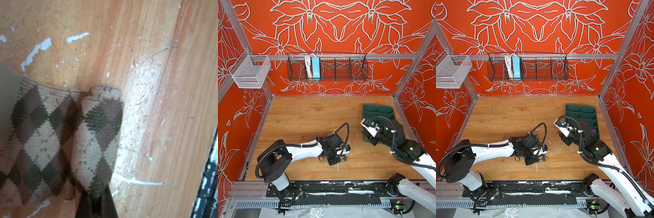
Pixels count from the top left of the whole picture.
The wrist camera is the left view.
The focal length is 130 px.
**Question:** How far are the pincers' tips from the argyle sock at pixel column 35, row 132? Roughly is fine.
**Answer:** 6 centimeters

